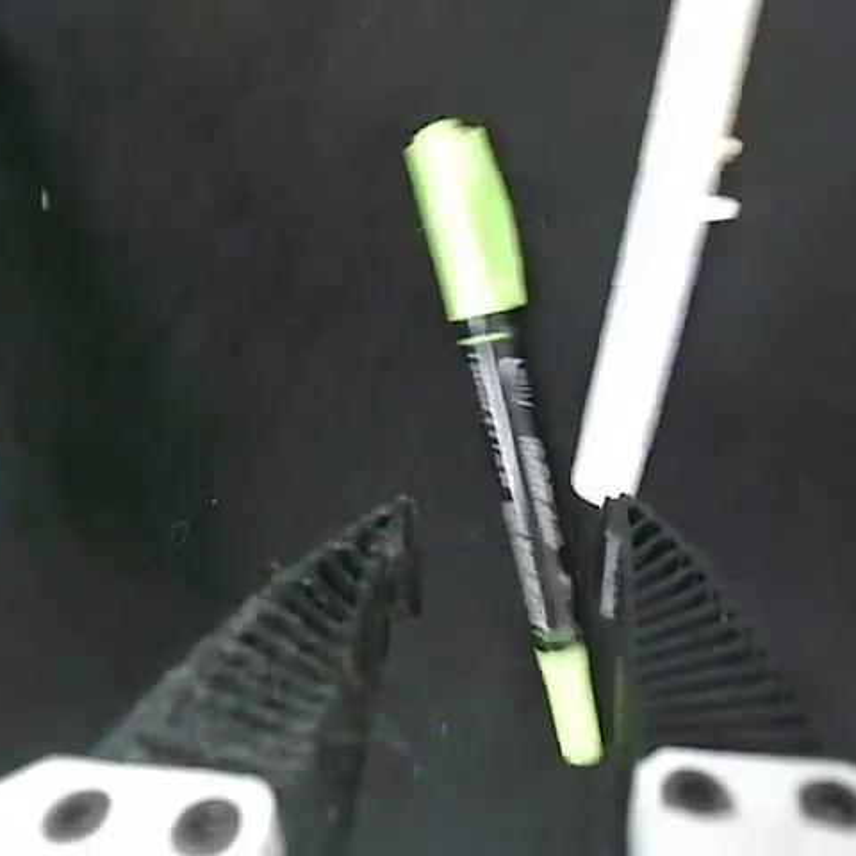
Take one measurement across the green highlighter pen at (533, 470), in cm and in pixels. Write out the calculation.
Physical size ≈ 14.0 cm
Edges: (441, 120), (595, 704)
Size in the image = sqrt((595 - 441)^2 + (704 - 120)^2) = 604 px
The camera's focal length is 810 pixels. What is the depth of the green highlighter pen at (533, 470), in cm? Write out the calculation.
Depth = focal length * physical size / size in the image = 810 * 14.0 / 604 = 18.8 cm
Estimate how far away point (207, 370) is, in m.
0.19
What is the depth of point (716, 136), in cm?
17.9
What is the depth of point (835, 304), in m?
0.18
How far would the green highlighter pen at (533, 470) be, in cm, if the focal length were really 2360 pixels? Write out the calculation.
Depth = focal length * physical size / size in the image = 2360 * 14.0 / 604 = 54.7 cm
